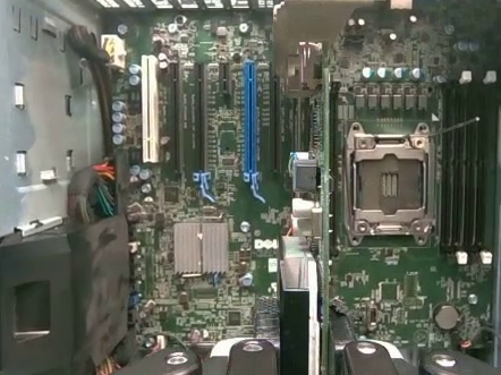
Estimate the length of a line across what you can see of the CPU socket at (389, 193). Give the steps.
True size ≈ 8.3 cm
Edge pixels: (389, 135), (389, 235)
Size in pixels = 235 - 135 = 100 px
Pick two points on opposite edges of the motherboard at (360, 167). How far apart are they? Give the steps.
True size ≈ 30.4 cm
Edge pixels: (129, 167), (493, 167)
Size in pixels = 493 - 129 = 364 px
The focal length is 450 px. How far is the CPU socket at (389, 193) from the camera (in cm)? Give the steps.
Depth = focal length * true size / size in pixels = 450 * 8.3 / 100 = 37.4 cm
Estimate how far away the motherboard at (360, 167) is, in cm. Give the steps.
Depth = focal length * true size / size in pixels = 450 * 30.4 / 364 = 37.6 cm
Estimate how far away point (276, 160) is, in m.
0.370
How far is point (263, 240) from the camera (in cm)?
37.7
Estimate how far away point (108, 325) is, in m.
0.315
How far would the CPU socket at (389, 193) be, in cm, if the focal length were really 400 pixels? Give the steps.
Depth = focal length * true size / size in pixels = 400 * 8.3 / 100 = 33.2 cm
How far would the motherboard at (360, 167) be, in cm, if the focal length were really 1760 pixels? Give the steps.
Depth = focal length * true size / size in pixels = 1760 * 30.4 / 364 = 147.0 cm
